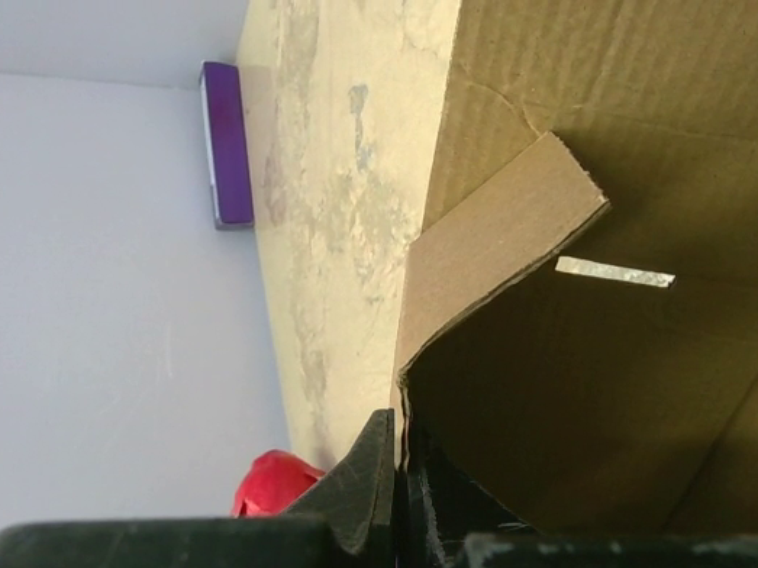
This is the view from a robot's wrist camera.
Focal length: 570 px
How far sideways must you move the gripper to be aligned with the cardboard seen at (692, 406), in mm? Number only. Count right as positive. +85
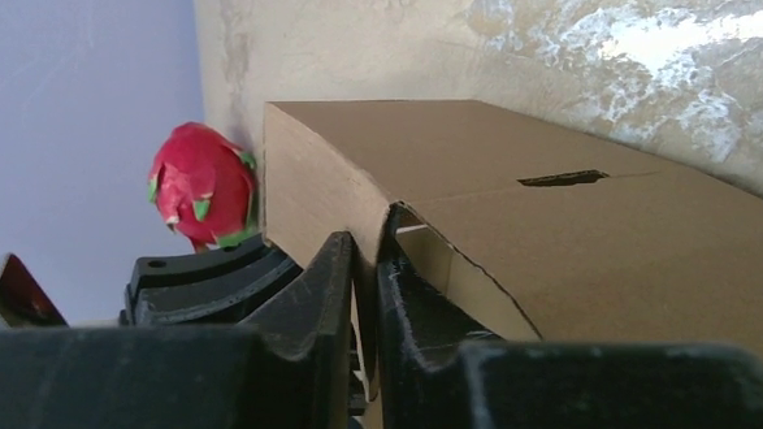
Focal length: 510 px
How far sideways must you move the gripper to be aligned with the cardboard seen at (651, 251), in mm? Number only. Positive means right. +64
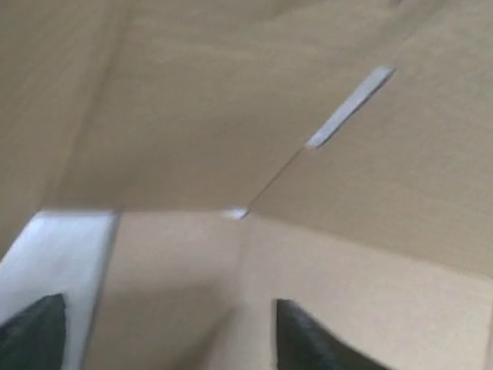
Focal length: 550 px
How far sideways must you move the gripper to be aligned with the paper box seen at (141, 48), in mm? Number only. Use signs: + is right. -3
